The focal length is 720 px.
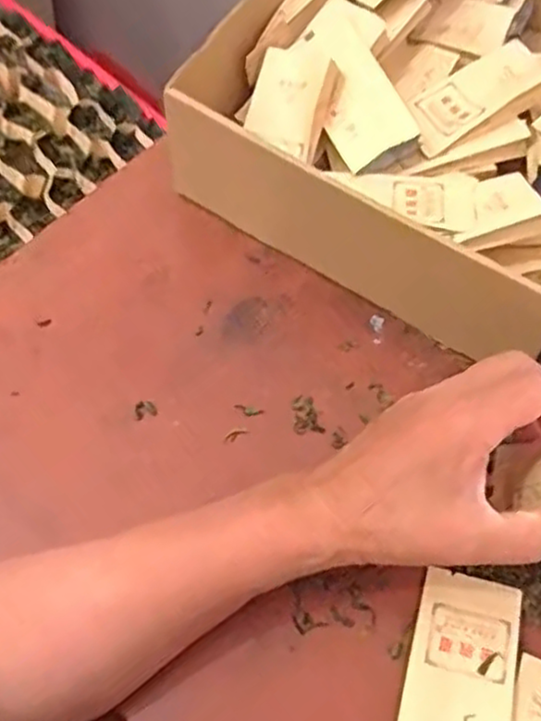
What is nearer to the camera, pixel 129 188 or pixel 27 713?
pixel 27 713

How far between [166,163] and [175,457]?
0.709 feet

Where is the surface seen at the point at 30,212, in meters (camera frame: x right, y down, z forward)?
(-0.190, -0.116, 0.599)

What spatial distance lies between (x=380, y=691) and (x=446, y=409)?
15.0 centimetres

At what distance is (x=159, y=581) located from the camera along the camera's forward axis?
1.027ft

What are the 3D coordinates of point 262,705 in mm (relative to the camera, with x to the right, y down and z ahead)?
(-4, 174, 347)

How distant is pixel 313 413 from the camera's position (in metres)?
0.421

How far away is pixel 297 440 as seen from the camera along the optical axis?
1.361 feet

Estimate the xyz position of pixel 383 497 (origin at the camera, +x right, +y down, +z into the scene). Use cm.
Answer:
(5.0, 6.0, 30.8)

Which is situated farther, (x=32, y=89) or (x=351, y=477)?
(x=32, y=89)

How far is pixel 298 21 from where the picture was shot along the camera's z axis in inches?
20.17

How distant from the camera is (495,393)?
0.318m

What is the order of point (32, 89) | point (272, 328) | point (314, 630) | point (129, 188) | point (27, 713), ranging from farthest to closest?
point (32, 89) > point (129, 188) > point (272, 328) > point (314, 630) > point (27, 713)

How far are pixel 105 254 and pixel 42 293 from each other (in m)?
0.048

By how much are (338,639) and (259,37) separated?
387mm

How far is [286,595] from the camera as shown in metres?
0.370

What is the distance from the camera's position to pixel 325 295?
46.8 centimetres

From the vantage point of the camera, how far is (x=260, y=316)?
0.457m

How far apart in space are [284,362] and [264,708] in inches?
7.73

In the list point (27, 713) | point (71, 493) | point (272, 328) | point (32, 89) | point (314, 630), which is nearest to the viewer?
point (27, 713)

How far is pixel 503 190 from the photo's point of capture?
17.98 inches

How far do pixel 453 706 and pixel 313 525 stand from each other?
0.119m

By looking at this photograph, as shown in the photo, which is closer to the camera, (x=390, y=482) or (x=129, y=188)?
(x=390, y=482)
